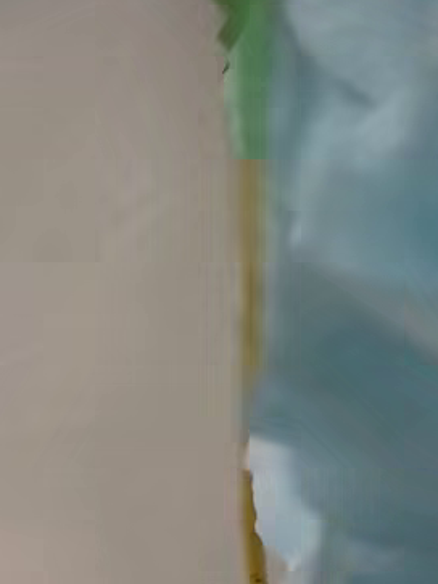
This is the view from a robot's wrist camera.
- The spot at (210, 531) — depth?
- Approximately 98 mm.
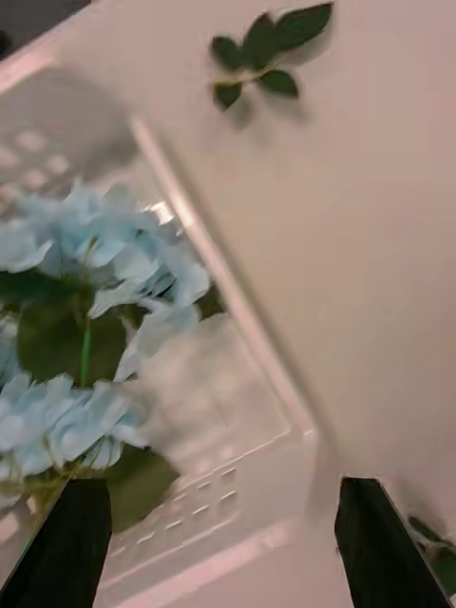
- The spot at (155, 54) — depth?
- Approximately 365 mm.
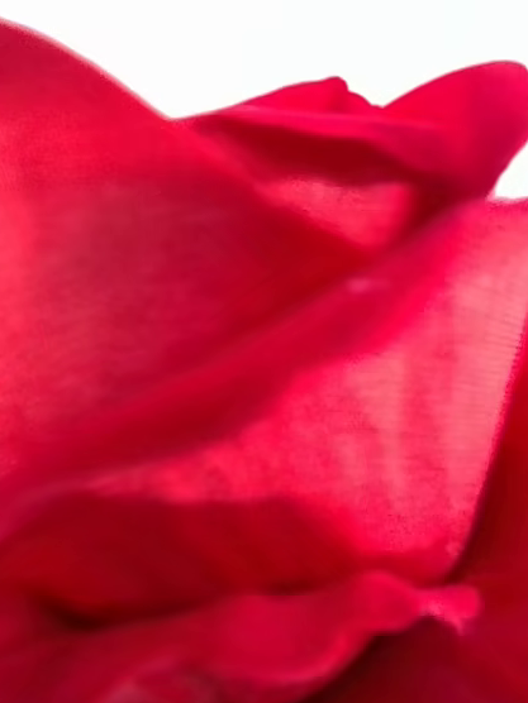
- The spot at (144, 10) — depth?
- Approximately 282 mm.
